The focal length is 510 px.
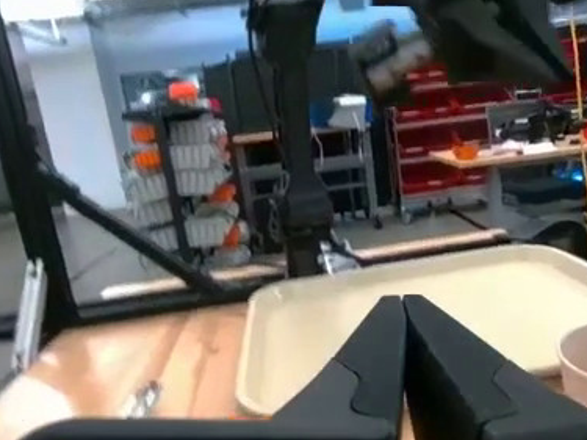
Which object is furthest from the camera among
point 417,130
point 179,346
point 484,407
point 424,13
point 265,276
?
point 417,130

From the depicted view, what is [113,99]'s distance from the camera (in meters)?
5.019

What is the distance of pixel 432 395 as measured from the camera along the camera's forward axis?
7.6 centimetres

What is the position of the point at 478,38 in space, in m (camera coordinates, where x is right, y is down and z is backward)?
(0.108, -0.106, -0.286)

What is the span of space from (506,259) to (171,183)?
6.934 feet

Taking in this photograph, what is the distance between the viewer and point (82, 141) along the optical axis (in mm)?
5067

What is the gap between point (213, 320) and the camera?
2.296 ft

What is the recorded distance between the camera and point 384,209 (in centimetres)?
410.2

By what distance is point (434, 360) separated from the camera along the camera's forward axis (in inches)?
2.92

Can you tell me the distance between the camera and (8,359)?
0.689m

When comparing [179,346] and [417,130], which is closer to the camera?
[179,346]

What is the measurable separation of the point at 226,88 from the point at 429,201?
1872 mm

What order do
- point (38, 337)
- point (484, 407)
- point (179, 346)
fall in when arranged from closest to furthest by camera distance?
point (484, 407) → point (179, 346) → point (38, 337)

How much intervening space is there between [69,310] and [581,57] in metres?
3.940

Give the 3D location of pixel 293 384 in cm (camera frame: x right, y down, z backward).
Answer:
(0.1, 16.0, -49.1)

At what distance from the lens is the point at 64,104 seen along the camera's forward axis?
5.018m

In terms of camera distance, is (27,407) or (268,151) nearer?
(27,407)

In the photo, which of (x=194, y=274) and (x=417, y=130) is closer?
(x=194, y=274)

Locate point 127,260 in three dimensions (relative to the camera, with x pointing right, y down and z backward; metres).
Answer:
(-1.136, 0.284, -3.638)

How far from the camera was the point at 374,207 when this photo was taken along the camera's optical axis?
4045mm

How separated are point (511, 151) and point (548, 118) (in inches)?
13.83

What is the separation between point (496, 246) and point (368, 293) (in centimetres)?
25.1

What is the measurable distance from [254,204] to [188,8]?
2.113m
